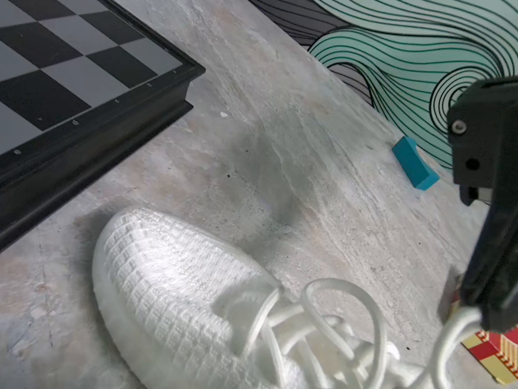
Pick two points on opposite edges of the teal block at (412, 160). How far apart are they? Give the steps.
Real size: about 7.8 cm
Opposite edges: (399, 141), (429, 186)
Apparent size = sqrt((429 - 399)^2 + (186 - 141)^2) = 54 px
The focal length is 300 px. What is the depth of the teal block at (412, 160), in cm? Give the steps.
Distance from the camera = focal length * real size / apparent size = 300 * 7.8 / 54 = 43.3 cm
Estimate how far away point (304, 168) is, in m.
0.323
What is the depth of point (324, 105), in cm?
44.2
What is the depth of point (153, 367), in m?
0.137
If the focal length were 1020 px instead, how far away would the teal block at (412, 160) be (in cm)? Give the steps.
Distance from the camera = focal length * real size / apparent size = 1020 * 7.8 / 54 = 147.3 cm
